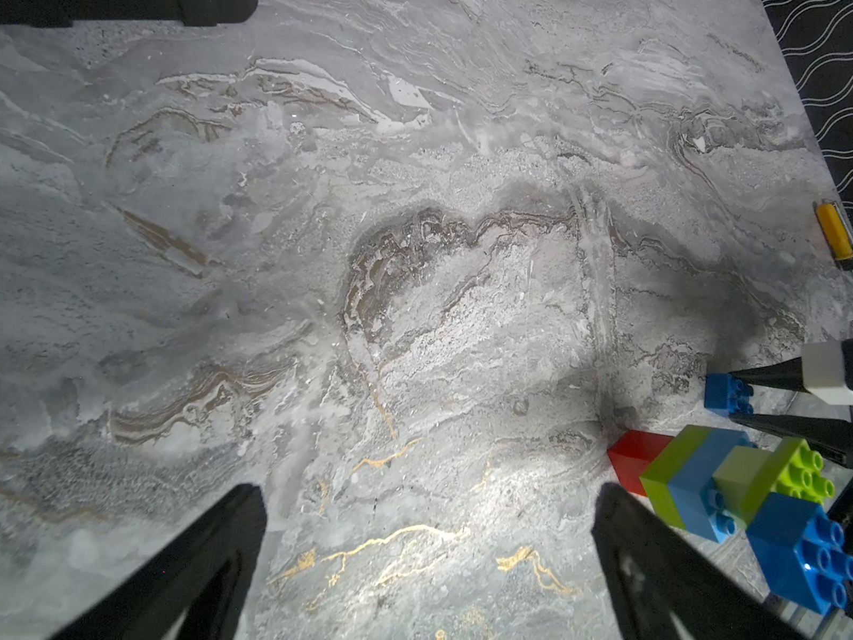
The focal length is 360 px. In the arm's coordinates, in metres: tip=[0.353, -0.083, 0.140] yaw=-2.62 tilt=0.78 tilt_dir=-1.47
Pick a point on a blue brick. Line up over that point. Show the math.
Blue brick: pixel (795, 538)
Going straight down, the gripper lands at: (349, 443)
Error right in the picture ≈ 0.186 m
Error up in the picture ≈ -0.036 m
Picture right, in the arm's axes = (cos(yaw), sin(yaw)) = (cos(-2.62), sin(-2.62)) = (-0.867, -0.498)
Picture up, in the arm's axes = (-sin(yaw), cos(yaw)) = (0.498, -0.867)
Move = error right × picture right + error up × picture up = 0.186 × (-0.867, -0.498) + (-0.036) × (0.498, -0.867) = (-0.179, -0.061) m
New position = tip + move = (0.353, -0.083) + (-0.179, -0.061) = (0.174, -0.144) m
Distance to move = √((-0.179)² + (-0.061)²) = 0.189 m
Lined up before moving (within 0.02 m)? 0.189 ≥ 0.02, so no
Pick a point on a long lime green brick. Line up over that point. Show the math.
Long lime green brick: pixel (756, 472)
Going straight down, the gripper lands at: (349, 443)
Error right in the picture ≈ 0.214 m
Error up in the picture ≈ -0.017 m
Picture right, in the arm's axes = (cos(yaw), sin(yaw)) = (cos(-2.62), sin(-2.62)) = (-0.867, -0.498)
Picture up, in the arm's axes = (-sin(yaw), cos(yaw)) = (0.498, -0.867)
Move = error right × picture right + error up × picture up = 0.214 × (-0.867, -0.498) + (-0.017) × (0.498, -0.867) = (-0.194, -0.092) m
New position = tip + move = (0.353, -0.083) + (-0.194, -0.092) = (0.159, -0.175) m
Distance to move = √((-0.194)² + (-0.092)²) = 0.215 m
Lined up before moving (within 0.02 m)? 0.215 ≥ 0.02, so no
